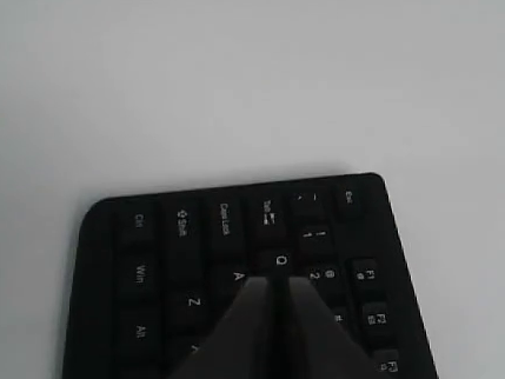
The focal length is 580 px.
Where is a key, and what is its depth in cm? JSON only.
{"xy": [138, 336], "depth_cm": 22.8}
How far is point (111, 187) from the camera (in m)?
0.282
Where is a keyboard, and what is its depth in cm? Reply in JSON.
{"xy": [165, 259], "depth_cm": 24.6}
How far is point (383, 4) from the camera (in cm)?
36.8
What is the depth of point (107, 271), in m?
0.245
